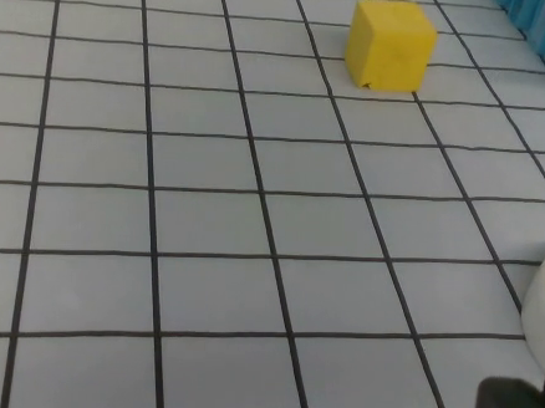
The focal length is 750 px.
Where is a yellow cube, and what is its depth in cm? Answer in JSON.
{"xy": [391, 42], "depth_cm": 42.1}
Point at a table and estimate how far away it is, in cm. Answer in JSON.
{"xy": [96, 306], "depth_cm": 29.1}
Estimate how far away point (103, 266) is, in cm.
30.7
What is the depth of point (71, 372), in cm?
26.8
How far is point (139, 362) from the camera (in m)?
0.275
